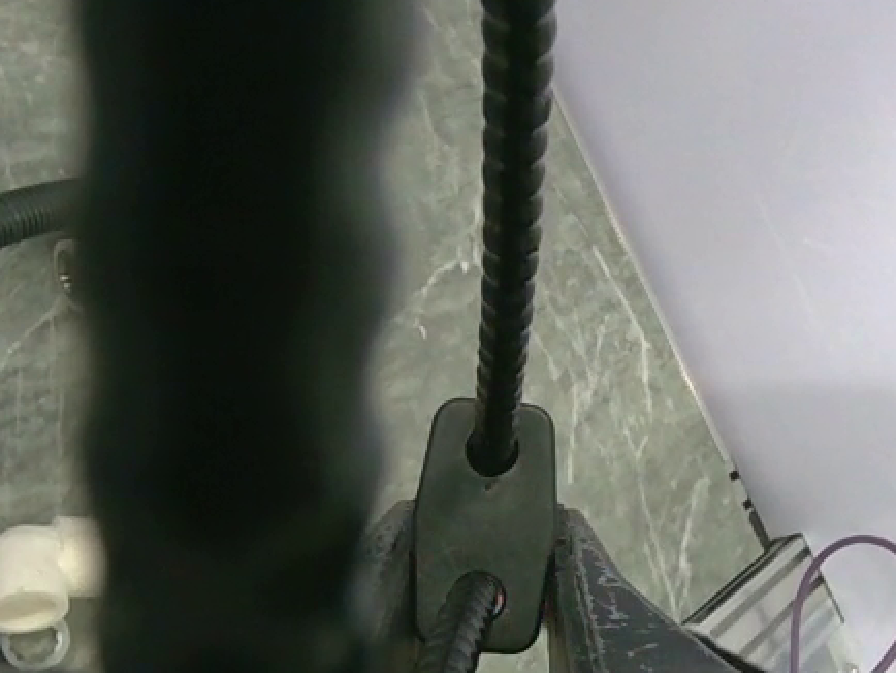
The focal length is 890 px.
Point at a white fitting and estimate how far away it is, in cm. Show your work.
Location: (42, 558)
Edge pixels: (41, 527), (41, 628)
Apparent span = 628 − 527 = 101 px
True span ≈ 4.4 cm
Depth = focal length × true span ÷ apparent span = 890 × 4.4 ÷ 101 = 38.8 cm
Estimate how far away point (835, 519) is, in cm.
80.8
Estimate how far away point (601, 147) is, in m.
0.855
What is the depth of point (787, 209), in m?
0.754
